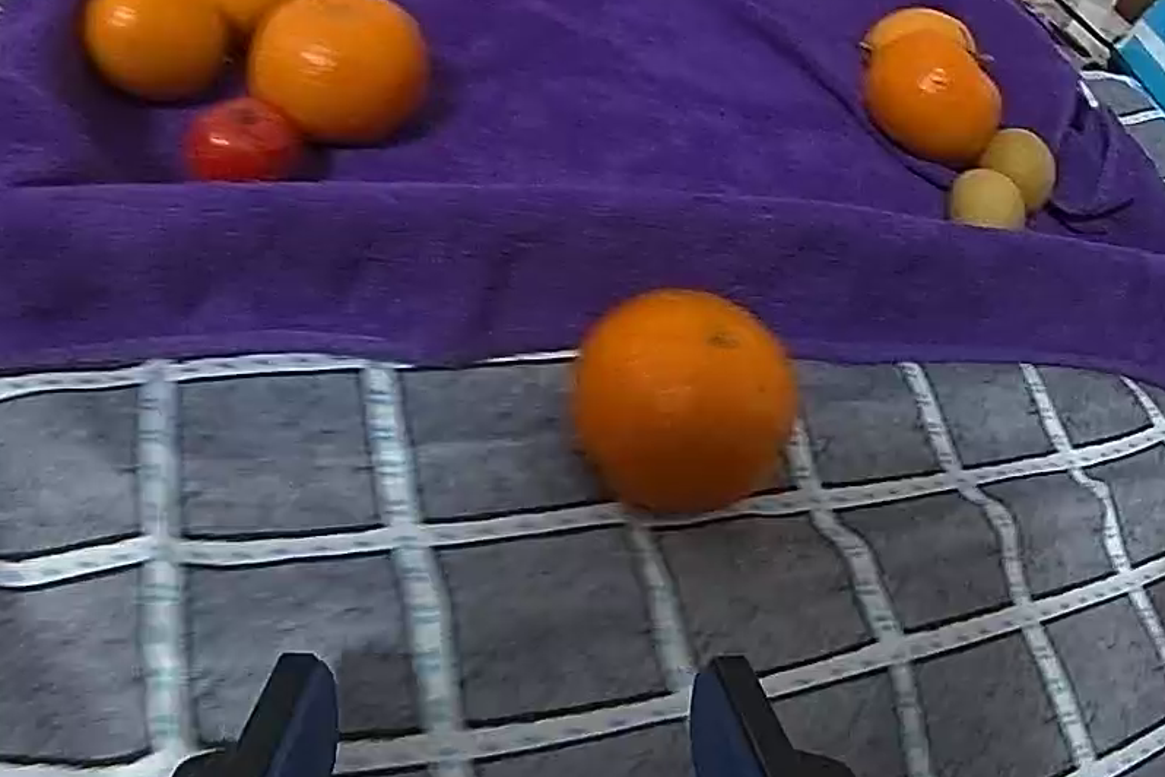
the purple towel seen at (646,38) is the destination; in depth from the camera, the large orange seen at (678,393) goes farther
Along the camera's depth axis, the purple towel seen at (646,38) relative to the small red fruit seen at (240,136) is farther.
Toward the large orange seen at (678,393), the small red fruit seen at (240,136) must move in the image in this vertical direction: down.
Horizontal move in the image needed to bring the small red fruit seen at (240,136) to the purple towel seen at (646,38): right.
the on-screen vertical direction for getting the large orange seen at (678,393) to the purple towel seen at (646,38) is up
